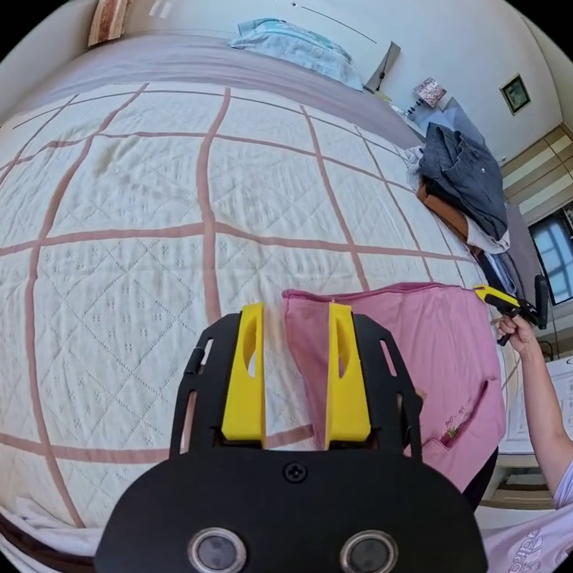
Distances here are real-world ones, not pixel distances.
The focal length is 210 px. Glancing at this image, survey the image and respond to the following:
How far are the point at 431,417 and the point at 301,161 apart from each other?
0.46 m

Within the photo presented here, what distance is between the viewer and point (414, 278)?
1.105 ft

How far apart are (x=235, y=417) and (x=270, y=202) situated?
25.6 cm

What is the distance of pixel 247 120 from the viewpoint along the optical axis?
1.115 ft

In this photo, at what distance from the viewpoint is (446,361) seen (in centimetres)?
29.4

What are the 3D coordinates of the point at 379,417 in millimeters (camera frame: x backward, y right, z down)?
(-59, 32, 44)

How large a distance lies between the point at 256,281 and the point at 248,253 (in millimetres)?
32

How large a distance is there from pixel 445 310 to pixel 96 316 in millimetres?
527

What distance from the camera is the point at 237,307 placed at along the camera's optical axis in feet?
0.64

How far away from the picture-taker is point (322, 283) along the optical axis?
24.8 cm

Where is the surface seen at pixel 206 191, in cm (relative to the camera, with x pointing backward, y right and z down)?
(-23.3, -9.4, -11.5)

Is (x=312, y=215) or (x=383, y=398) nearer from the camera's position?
(x=383, y=398)

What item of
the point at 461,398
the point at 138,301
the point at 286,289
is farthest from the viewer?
the point at 461,398

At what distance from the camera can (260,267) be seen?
8.70 inches

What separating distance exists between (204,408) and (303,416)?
146mm

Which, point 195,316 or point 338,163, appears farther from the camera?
point 338,163

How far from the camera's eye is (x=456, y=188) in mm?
442

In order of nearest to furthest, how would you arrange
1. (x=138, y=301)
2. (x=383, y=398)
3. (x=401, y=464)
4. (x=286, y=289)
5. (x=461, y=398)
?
(x=401, y=464) < (x=383, y=398) < (x=138, y=301) < (x=286, y=289) < (x=461, y=398)

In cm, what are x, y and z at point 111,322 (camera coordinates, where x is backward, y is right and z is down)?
(-14.5, -15.2, 2.7)

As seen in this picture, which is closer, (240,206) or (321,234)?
(240,206)

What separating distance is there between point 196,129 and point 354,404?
0.41 metres

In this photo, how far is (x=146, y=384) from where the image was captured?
14.0 centimetres

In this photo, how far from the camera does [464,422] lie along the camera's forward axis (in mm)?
260
